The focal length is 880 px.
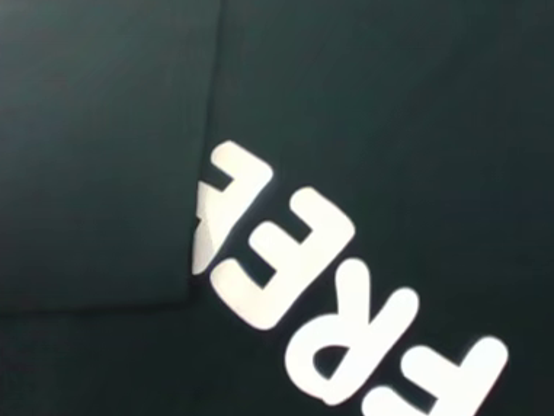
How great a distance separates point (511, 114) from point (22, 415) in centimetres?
21.4

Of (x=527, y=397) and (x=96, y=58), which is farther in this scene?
(x=96, y=58)

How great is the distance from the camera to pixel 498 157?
33.0cm

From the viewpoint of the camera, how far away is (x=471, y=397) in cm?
28.7

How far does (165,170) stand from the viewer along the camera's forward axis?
0.36 meters

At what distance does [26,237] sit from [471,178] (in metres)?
0.18

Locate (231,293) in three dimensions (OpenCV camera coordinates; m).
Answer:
(-0.017, 0.032, 0.330)

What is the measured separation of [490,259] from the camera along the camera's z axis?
1.017 ft

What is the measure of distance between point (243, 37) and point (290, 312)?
13.4 centimetres

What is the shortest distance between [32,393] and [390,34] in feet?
0.66

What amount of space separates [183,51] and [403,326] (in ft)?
0.54

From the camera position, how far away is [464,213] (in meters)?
0.32

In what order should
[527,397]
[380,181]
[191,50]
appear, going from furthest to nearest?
[191,50] → [380,181] → [527,397]

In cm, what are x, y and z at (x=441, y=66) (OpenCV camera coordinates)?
(6.7, -5.8, 35.8)

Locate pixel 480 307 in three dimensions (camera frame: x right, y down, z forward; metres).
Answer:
(0.071, 0.035, 0.302)

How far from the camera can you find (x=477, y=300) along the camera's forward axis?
0.996 feet

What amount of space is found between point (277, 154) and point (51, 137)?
0.10m

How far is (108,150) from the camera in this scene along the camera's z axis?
376 millimetres

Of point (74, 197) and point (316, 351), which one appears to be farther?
point (74, 197)

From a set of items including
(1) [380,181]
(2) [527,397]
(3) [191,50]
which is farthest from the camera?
(3) [191,50]

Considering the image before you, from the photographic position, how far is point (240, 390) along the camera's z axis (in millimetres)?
310

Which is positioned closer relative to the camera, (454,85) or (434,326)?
(434,326)

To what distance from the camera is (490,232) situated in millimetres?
316
